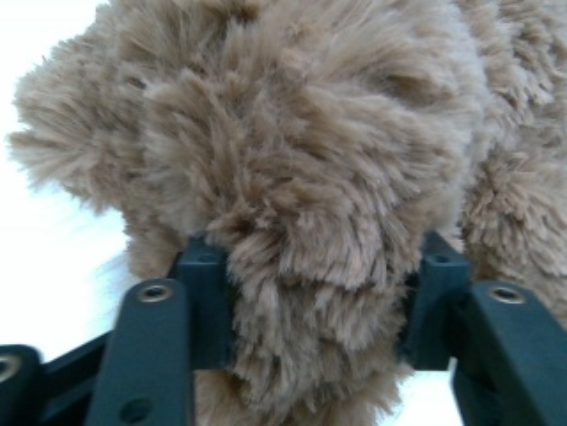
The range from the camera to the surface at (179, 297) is 6.9 centimeters.
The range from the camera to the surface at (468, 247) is 12.7 centimeters.
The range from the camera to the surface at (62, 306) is 15.5 centimeters.
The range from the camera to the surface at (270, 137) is 7.7 centimeters.
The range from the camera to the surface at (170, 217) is 9.4 centimeters.
